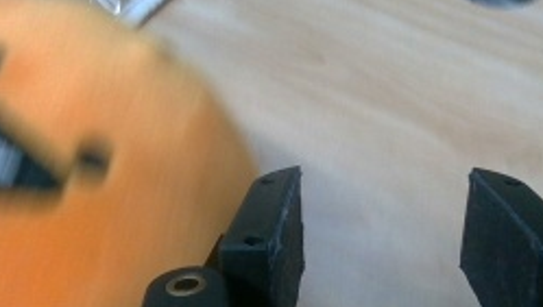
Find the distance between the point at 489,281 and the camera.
Roughly 86 millimetres

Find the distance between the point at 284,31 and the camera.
Roughly 248 millimetres

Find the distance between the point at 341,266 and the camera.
Roughly 164 millimetres

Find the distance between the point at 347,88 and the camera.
Roughly 216 millimetres

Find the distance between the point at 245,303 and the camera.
Roughly 75 millimetres

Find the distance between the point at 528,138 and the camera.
Roughly 181 millimetres

